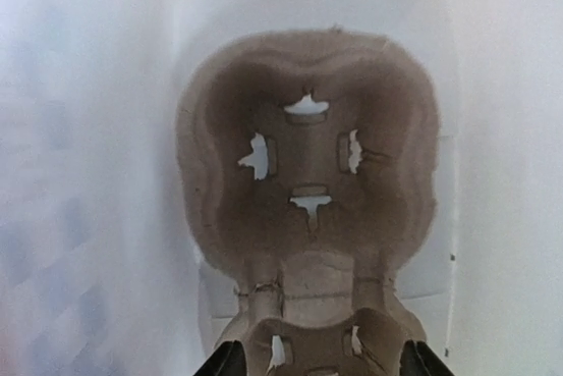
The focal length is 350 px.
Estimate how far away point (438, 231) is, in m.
0.19
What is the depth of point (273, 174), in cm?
17.6
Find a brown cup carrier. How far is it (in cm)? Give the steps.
Position in the image: (322, 315)
Edge pixels: (191, 230), (427, 230)
Apparent span = 427 - 191 = 236 px
Physical span ≈ 9.9 cm
Depth = focal length * physical span / apparent span = 350 * 9.9 / 236 = 14.7 cm
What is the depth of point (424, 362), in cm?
7.7
